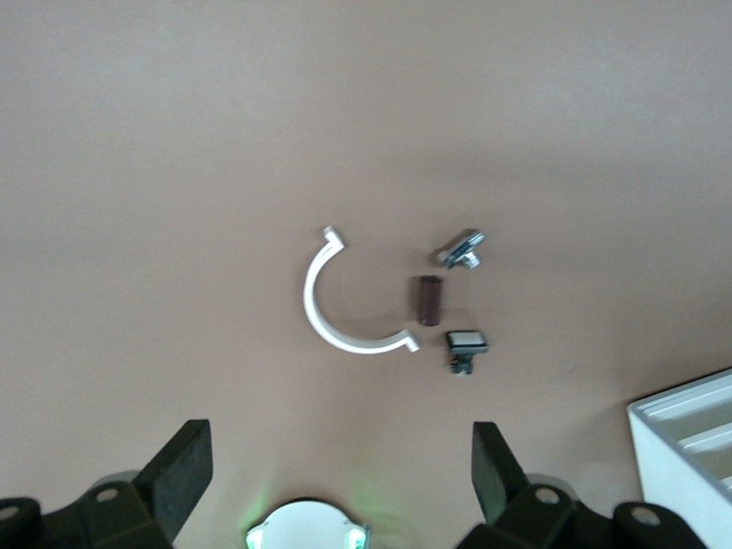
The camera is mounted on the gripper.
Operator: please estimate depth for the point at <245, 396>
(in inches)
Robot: 24.6 inches
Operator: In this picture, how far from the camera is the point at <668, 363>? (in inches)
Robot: 25.7 inches
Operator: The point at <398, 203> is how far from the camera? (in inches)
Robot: 21.3 inches
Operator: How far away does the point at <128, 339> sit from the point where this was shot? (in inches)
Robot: 22.9 inches
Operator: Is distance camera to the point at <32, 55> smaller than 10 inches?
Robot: No
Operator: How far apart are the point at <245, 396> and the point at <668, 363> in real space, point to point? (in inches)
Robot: 24.5 inches
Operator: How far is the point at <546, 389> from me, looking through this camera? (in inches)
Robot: 25.8 inches
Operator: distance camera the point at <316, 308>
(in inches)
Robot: 22.5 inches
